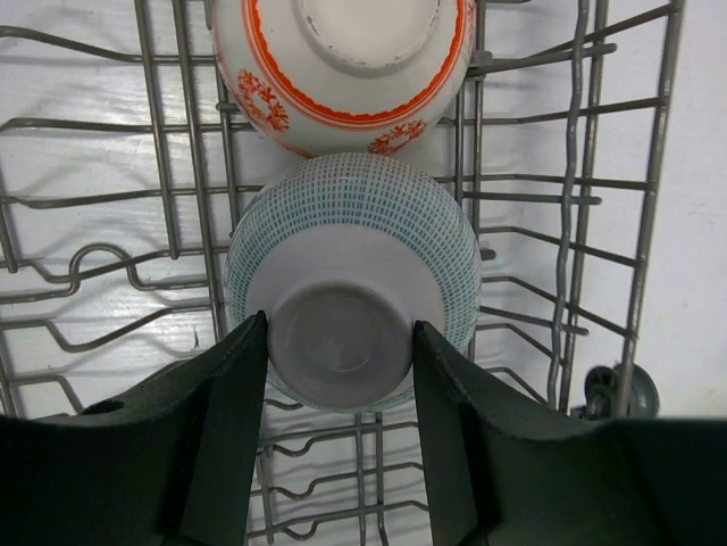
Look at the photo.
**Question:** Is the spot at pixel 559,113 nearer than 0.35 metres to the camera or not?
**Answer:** yes

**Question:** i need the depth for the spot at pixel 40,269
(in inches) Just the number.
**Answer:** 8.1

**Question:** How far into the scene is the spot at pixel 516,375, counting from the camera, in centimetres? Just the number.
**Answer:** 28.9

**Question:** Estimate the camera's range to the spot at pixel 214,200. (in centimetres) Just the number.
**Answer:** 21.6

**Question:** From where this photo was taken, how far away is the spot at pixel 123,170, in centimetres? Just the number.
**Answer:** 20.3

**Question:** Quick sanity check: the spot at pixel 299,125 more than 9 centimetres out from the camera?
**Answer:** yes

